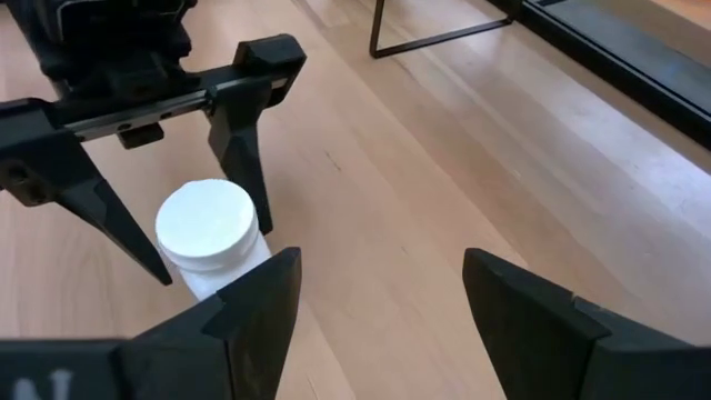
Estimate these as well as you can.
The left-right offset of the bottle with respect to the end effector is 6.6 cm left.
The approach-axis offset between the TCP and the bottle is 3.2 cm.
